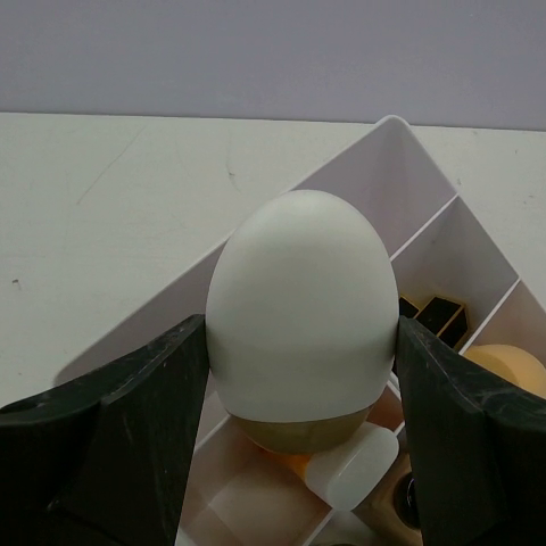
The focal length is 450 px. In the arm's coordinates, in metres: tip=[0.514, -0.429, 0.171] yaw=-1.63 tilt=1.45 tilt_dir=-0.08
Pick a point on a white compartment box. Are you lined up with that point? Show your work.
White compartment box: pixel (242, 501)
Spot straight below the gripper: (302, 327)
Error right in the image ≈ -0.021 m
Error up in the image ≈ -0.038 m
Image right, in the arm's axes = (cos(yaw), sin(yaw)) = (cos(-1.63), sin(-1.63)) = (-0.059, -0.998)
Image up, in the arm's axes = (-sin(yaw), cos(yaw)) = (0.998, -0.059)
Move = error right · image right + error up · image up = -0.021 · (-0.059, -0.998) + (-0.038) · (0.998, -0.059) = (-0.037, 0.023) m
Goal = tip + move = (0.514, -0.429) + (-0.037, 0.023) = (0.477, -0.406) m
Distance to move = √((-0.037)² + 0.023²) = 0.044 m
Lined up (within 0.02 m)? 0.044 ≥ 0.02, so no
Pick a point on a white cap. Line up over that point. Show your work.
White cap: pixel (341, 474)
Spot straight below the gripper: (302, 327)
Error right in the image ≈ 0.017 m
Error up in the image ≈ -0.040 m
Image right, in the arm's axes = (cos(yaw), sin(yaw)) = (cos(-1.63), sin(-1.63)) = (-0.059, -0.998)
Image up, in the arm's axes = (-sin(yaw), cos(yaw)) = (0.998, -0.059)
Move = error right · image right + error up · image up = 0.017 · (-0.059, -0.998) + (-0.040) · (0.998, -0.059) = (-0.041, -0.015) m
Goal = tip + move = (0.514, -0.429) + (-0.041, -0.015) = (0.473, -0.444) m
Distance to move = √((-0.041)² + (-0.015)²) = 0.044 m
Lined up to begin with (within 0.02 m)? 0.044 ≥ 0.02, so no
